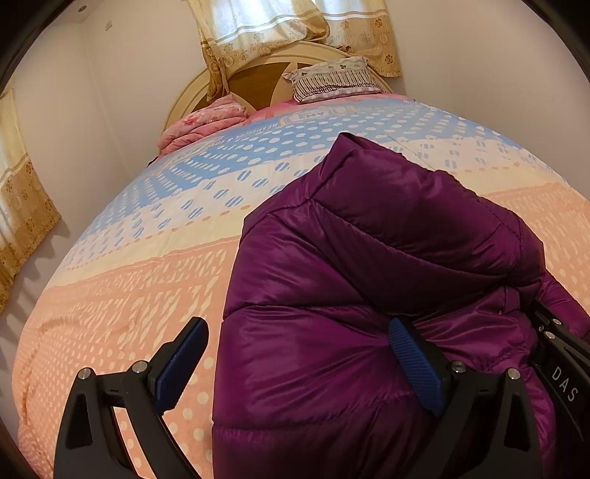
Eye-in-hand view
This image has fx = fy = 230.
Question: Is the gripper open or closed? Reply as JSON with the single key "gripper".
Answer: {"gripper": "open"}

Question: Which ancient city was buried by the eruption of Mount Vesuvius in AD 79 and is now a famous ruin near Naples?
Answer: Pompeii

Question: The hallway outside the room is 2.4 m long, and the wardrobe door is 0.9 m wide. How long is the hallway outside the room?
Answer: The hallway is 2.4 m long.

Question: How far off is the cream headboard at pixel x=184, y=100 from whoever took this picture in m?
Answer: 1.306 metres

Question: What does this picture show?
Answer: A robot gripper is in front of a shiny purple padded garment on a bed with a patterned cover, with curtains and pillows in the background.

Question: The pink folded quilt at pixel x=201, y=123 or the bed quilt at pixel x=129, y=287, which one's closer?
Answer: the bed quilt

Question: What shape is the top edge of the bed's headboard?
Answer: A curved arch

